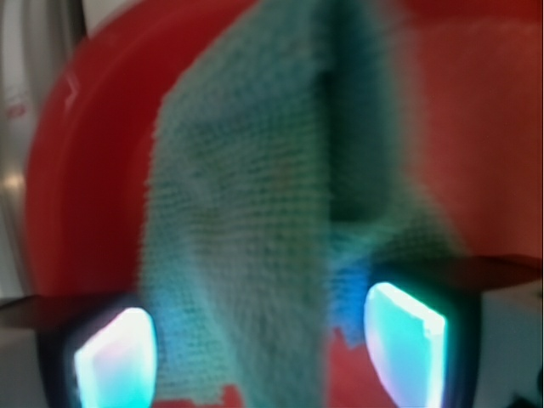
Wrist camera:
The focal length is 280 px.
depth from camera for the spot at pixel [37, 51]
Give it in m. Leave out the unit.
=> 0.078
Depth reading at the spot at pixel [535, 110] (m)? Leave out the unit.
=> 0.070
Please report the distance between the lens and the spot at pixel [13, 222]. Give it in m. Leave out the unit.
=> 0.079
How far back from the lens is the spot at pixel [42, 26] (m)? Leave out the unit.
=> 0.077
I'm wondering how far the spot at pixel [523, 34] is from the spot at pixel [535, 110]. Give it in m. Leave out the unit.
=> 0.022
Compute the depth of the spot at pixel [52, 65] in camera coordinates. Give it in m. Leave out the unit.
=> 0.078
